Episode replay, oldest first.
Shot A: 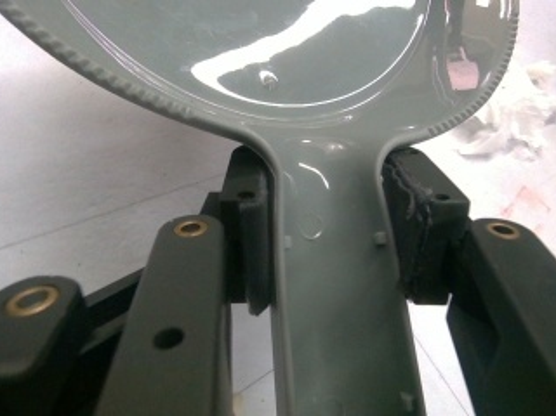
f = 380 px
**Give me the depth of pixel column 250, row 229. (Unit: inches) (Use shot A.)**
Maybe 3.2 inches.

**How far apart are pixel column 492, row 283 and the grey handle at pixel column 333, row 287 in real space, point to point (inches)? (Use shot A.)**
About 1.4 inches, straight-line.

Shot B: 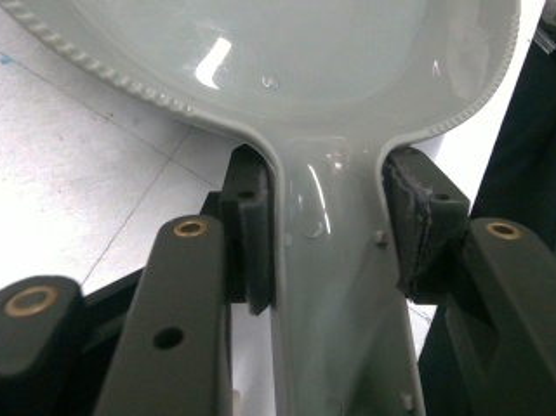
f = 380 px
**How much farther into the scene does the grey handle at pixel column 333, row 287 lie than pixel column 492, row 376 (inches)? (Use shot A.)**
The gap is 1.0 inches.

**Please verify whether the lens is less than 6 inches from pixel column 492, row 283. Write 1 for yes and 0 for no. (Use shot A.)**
1

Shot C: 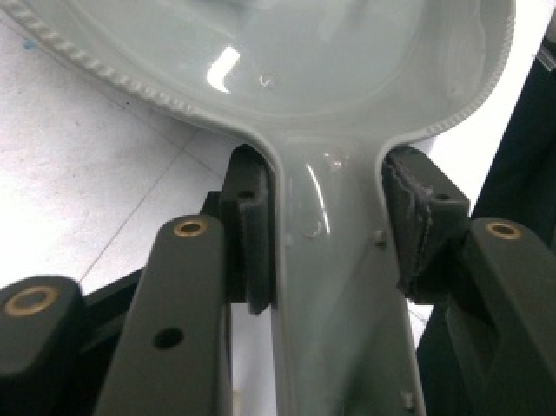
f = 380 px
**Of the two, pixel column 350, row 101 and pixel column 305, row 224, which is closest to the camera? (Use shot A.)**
I'd say pixel column 305, row 224.

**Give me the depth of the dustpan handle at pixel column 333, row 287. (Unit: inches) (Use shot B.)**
That's 3.4 inches.

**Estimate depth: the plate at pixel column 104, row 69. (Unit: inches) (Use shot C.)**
About 3.3 inches.

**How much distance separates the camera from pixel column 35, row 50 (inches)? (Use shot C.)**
Estimated at 4.3 inches.

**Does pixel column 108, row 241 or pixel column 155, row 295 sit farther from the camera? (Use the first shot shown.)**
Pixel column 108, row 241.

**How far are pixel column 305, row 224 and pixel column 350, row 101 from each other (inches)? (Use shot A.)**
I'd say 2.2 inches.

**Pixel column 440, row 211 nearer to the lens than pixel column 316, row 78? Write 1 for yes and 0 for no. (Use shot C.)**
1

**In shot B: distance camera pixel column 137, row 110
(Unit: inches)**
It's 4.6 inches away.

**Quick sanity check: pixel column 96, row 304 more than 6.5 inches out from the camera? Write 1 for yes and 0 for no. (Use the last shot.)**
0

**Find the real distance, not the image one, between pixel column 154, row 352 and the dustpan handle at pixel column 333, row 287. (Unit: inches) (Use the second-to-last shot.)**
approx 1.8 inches

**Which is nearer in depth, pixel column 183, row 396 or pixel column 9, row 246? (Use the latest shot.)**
That's pixel column 183, row 396.

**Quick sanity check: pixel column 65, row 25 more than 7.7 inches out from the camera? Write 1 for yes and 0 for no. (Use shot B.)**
0

